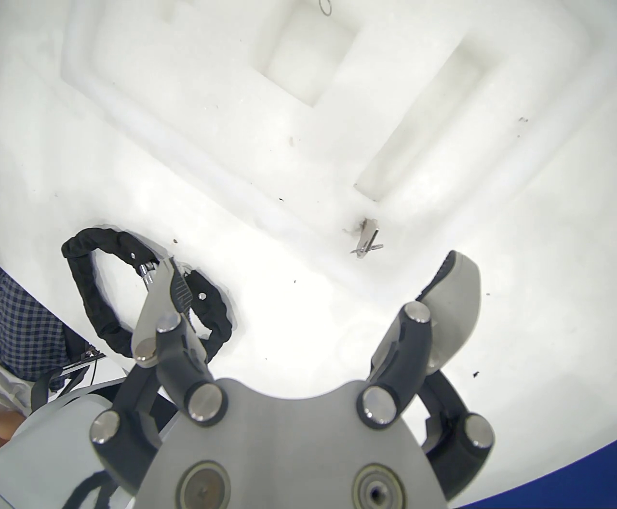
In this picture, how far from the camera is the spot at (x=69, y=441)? Approximately 32.5 centimeters.
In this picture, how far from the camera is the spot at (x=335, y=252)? Approximately 16.1 centimeters.
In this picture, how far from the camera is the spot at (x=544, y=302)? Approximately 17.3 centimeters.
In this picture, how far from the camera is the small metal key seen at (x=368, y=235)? Approximately 14.7 centimeters.
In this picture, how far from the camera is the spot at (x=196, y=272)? Approximately 24.1 centimeters.
